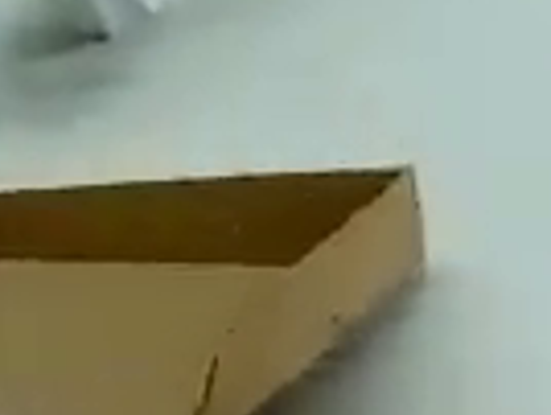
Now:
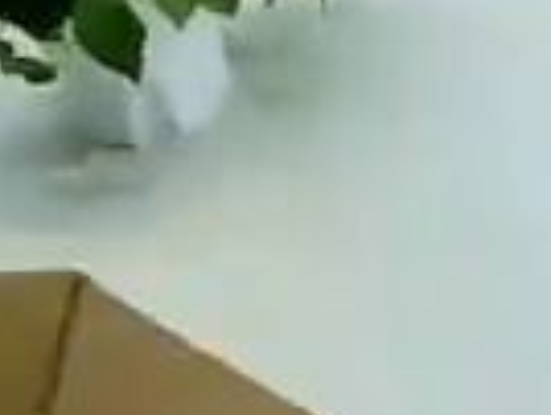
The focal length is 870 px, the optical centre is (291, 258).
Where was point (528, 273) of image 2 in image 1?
[436, 162]
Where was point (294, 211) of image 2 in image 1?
[233, 98]
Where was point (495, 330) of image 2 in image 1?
hidden
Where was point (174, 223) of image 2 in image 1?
[129, 118]
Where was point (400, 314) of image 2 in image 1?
hidden
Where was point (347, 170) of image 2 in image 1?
[289, 48]
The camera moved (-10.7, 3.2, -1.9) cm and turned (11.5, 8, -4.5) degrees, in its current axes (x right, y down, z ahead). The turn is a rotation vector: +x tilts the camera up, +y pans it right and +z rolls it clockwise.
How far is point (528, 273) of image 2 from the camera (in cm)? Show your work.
In image 1: (436, 162)
Lens distortion: too large to triangulate
Depth by eye ≈ 42.2 cm
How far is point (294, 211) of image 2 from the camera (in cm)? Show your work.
In image 1: (233, 98)
Lens distortion: small
Corrected for the turn = (233, 98) rotated by (-11.5, -8, 4.5) degrees = (117, 264)
Disparity in x = 117 - 294 = -177 px
Pixels from centre = 117 - 291 = -174 px
Depth = (focal length * move right - pixels from centre * move ahead) / disparity = (870 * (-10.7) - (-174) * (-1.9)) / (-177) = (-9309 - 330.6) / (-177) = -9639.6 / (-177) = 54.5 cm
